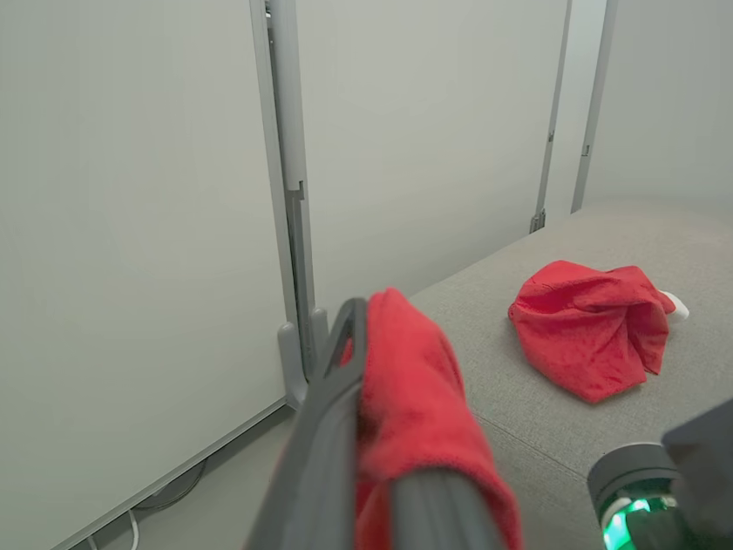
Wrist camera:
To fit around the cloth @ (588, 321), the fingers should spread 15.8 cm.
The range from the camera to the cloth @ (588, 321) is 44.4 cm.
